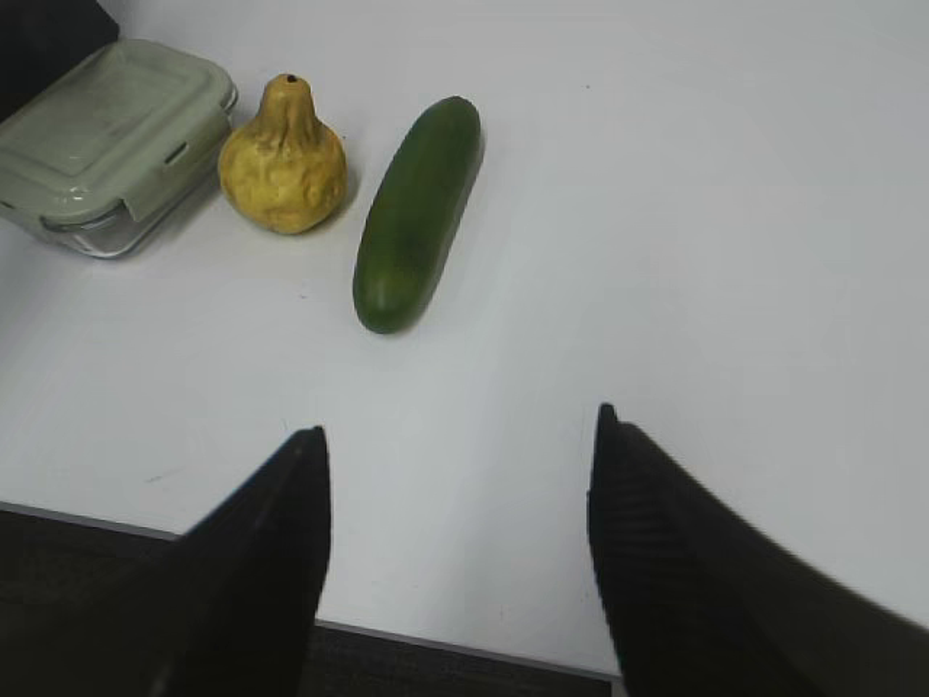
Express the cucumber's location in a fingertip-centered frame whose axes match the camera (x forward, y right, z up). Units: centimeters.
[27.8, -2.7, 8.6]
Suppose the fingertips of the gripper sit at the origin. Along the camera axes, x forward, y right, z up, where is the pear, in centimeters?
[27.6, -10.1, 11.6]
